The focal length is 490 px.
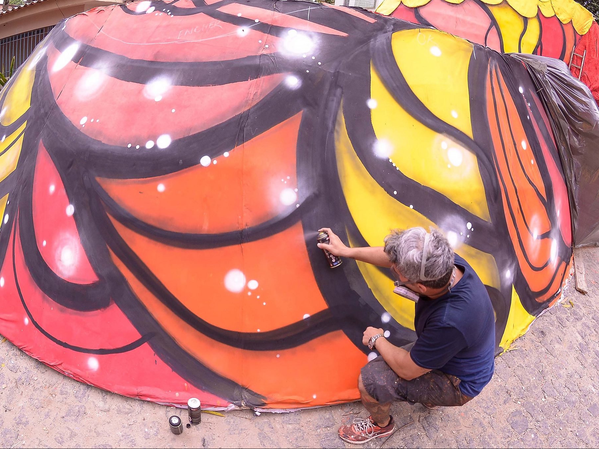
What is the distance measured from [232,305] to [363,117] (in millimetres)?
1432

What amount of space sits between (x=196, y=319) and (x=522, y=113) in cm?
295

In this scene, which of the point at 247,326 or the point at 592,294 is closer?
the point at 247,326

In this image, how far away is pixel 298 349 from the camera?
2.95 m

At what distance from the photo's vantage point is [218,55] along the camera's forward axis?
10.8ft

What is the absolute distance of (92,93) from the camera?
3457mm

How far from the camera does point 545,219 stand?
12.8 feet

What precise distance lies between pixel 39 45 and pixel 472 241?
4.15 metres

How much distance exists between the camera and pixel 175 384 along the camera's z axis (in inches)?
117

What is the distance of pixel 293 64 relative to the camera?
316cm

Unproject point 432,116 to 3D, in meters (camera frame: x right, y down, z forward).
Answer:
(0.89, -0.72, 3.25)

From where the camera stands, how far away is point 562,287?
13.9 ft

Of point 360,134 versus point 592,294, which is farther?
point 592,294

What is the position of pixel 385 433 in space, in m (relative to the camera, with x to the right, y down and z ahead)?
(0.50, 1.20, 2.81)

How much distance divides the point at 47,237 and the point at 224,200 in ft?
4.17

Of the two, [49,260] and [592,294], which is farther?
[592,294]

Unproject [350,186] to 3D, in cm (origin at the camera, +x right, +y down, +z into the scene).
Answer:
(31, -23, 299)

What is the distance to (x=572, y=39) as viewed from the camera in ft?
18.0

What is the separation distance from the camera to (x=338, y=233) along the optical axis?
2.96m

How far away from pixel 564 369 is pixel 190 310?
260cm

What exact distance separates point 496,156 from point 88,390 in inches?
123
